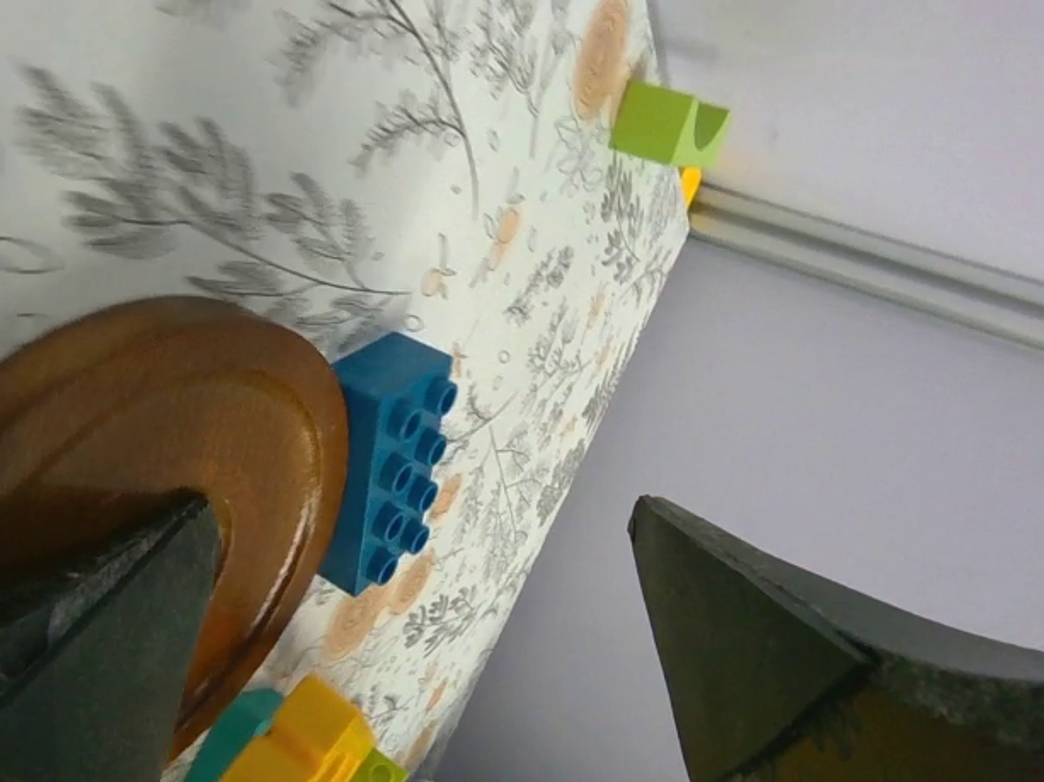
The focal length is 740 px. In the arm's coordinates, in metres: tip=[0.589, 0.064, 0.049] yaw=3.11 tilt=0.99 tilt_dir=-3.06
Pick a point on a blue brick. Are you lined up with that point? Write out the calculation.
Blue brick: at (395, 384)
Spot straight below the gripper: (309, 448)
Error right in the picture ≈ 0.026 m
Error up in the picture ≈ 0.002 m
Picture right, in the arm's axes = (cos(yaw), sin(yaw)) = (cos(3.11), sin(3.11)) = (-1.000, 0.032)
Picture up, in the arm's axes = (-sin(yaw), cos(yaw)) = (-0.032, -1.000)
Move = error right * picture right + error up * picture up = 0.026 * (-1.000, 0.032) + 0.002 * (-0.032, -1.000) = (-0.026, -0.001) m
Goal = tip + move = (0.589, 0.064) + (-0.026, -0.001) = (0.563, 0.063) m
Length of the move = sqrt((-0.026)^2 + (-0.001)^2) = 0.026 m
Lined up (within 0.02 m)? 0.026 >= 0.02, so no
